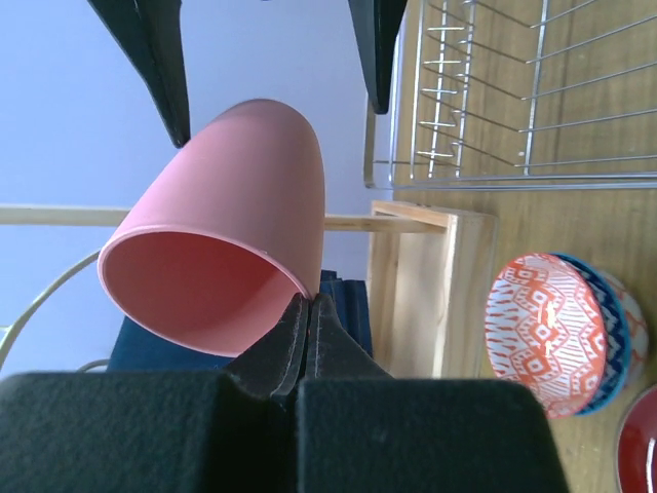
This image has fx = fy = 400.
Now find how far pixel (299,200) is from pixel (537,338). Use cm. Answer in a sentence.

Taking depth into account, pixel (537,338) and pixel (299,200) are 28.0 centimeters apart.

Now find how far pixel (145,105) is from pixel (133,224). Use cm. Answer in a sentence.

Taking depth into account, pixel (133,224) and pixel (145,105) are 52.9 centimeters apart.

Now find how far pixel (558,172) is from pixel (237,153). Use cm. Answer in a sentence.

Taking depth into account, pixel (237,153) and pixel (558,172) are 32.2 centimeters apart.

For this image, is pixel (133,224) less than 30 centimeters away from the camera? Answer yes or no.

Yes

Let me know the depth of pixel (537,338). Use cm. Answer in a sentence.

The camera is separated from pixel (537,338) by 33.7 centimeters.

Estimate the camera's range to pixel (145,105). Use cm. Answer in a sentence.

The camera is separated from pixel (145,105) by 56.6 centimeters.

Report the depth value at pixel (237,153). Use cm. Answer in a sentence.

The z-distance from the camera to pixel (237,153) is 14.6 centimeters.

